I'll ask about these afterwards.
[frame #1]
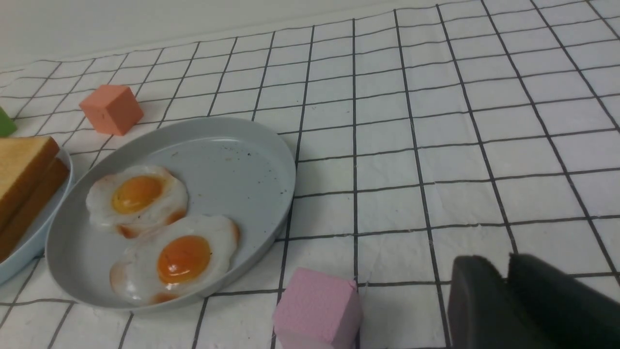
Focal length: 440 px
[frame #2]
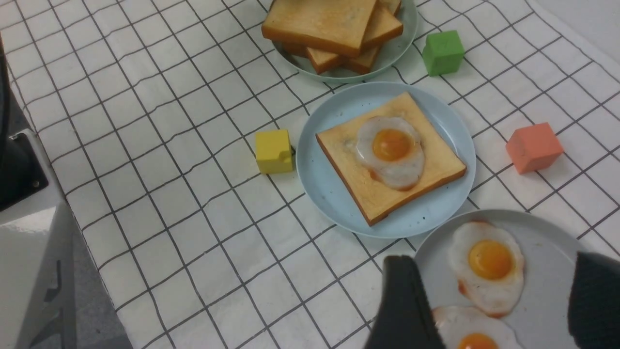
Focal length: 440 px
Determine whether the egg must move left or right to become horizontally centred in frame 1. right
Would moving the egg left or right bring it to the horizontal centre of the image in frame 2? left
